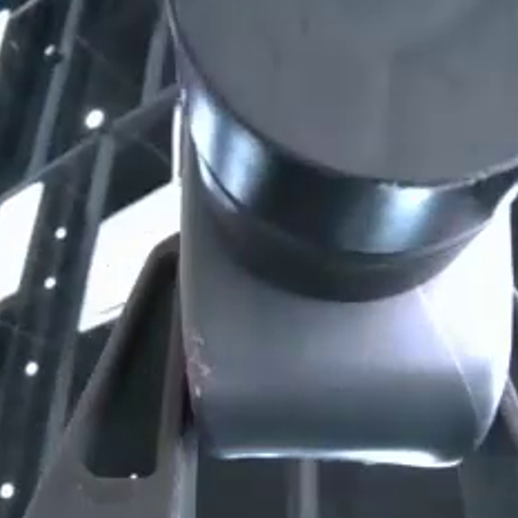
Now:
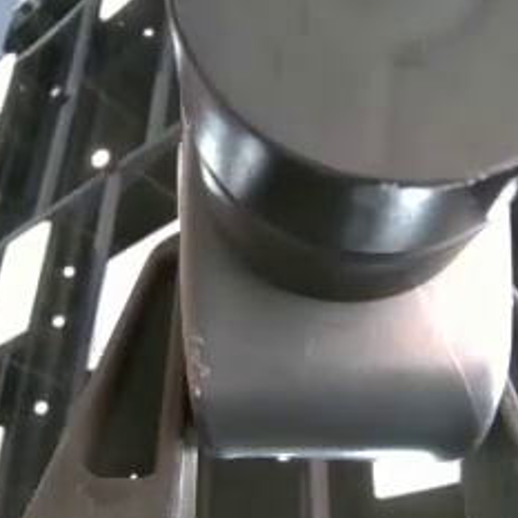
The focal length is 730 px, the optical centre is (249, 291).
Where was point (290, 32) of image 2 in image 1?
moved
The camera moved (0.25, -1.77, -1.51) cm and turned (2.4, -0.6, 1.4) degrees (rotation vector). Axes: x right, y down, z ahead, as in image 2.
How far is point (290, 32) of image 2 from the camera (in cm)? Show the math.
Same point in image 1: it moved, so can't triangulate
Estimated depth ≈ 5.7 cm
